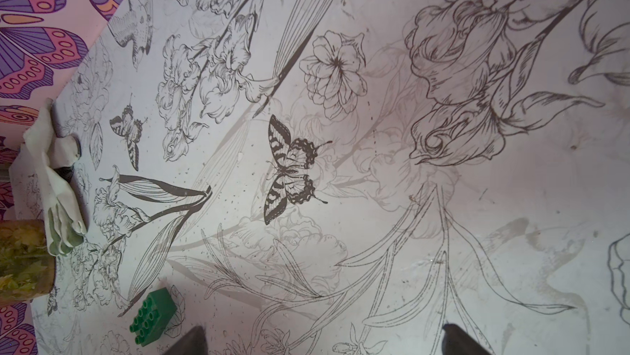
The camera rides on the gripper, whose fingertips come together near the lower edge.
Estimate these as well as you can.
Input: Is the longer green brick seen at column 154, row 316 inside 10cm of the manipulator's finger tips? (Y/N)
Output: N.
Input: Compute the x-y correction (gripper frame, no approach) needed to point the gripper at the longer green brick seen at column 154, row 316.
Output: 19.6cm left; 14.4cm down.
